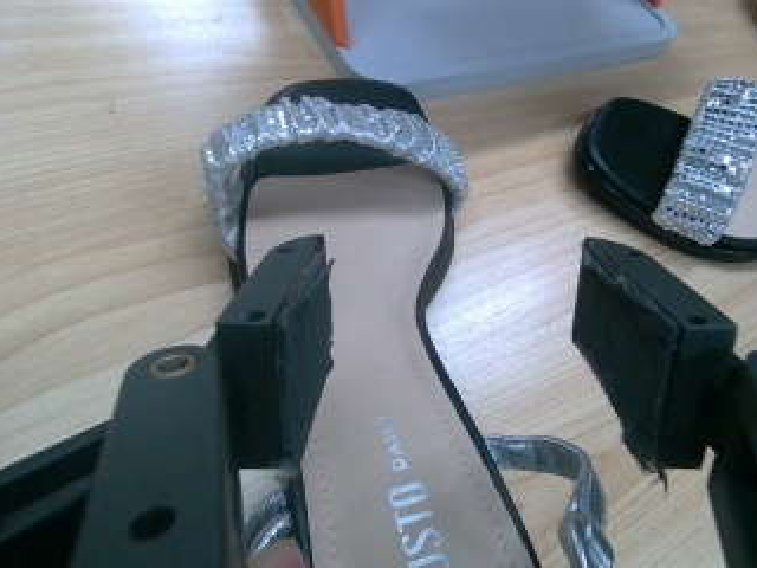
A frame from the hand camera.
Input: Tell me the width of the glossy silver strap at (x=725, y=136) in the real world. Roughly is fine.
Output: 29mm
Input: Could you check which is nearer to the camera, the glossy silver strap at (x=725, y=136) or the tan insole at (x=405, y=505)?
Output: The tan insole
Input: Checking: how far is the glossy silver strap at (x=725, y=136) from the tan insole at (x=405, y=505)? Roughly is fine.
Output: 219mm
